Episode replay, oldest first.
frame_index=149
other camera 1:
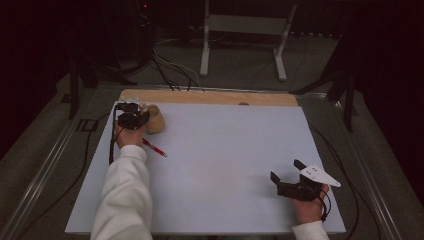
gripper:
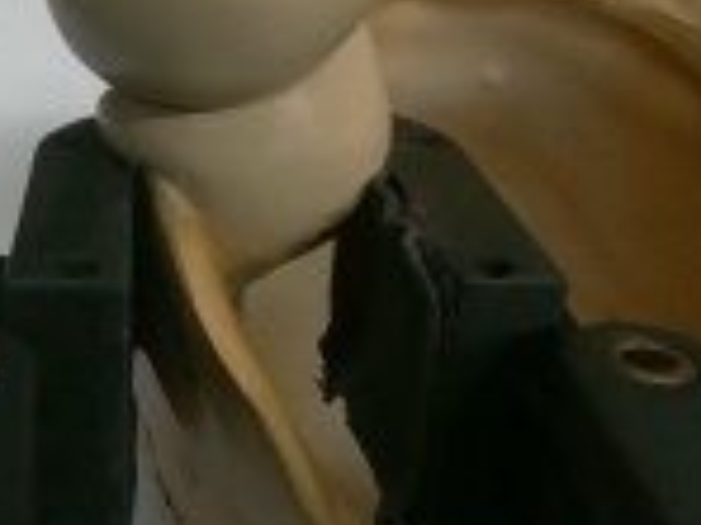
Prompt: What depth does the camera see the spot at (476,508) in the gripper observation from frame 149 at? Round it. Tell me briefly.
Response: Around 0.08 meters.

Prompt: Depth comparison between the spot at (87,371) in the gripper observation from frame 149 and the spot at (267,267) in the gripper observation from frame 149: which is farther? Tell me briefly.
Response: the spot at (267,267) in the gripper observation from frame 149

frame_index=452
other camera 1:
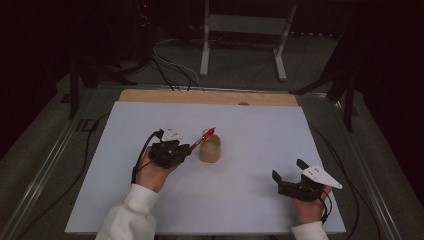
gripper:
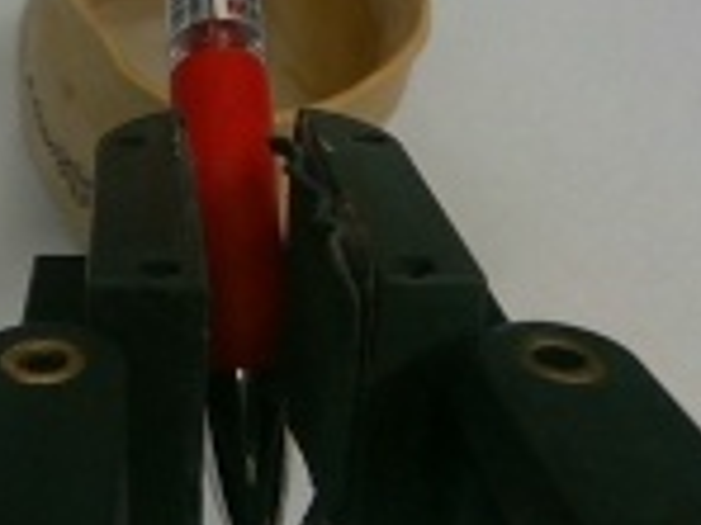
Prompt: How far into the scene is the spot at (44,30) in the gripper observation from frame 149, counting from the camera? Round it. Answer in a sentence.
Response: That's 0.20 meters.

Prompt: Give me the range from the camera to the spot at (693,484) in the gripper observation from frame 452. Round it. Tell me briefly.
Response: Approximately 0.07 meters.

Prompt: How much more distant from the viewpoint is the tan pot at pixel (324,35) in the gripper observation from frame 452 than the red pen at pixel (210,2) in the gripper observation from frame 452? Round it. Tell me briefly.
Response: About 0.10 meters.

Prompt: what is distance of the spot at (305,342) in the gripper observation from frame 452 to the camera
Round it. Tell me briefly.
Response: Roughly 0.09 meters from the viewpoint.

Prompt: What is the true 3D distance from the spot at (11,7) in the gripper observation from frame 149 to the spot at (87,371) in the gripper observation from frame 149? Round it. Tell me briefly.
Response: About 0.15 meters.

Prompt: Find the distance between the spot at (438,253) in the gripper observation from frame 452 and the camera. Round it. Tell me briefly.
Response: About 0.08 meters from the camera.

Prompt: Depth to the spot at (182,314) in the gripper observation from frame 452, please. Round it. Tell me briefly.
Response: Around 0.08 meters.

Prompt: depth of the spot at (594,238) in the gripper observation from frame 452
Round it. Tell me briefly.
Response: 0.27 meters from the camera.

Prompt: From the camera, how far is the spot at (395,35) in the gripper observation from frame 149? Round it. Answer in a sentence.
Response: It's 0.15 meters away.

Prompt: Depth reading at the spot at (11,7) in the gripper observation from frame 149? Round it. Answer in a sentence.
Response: That's 0.20 meters.

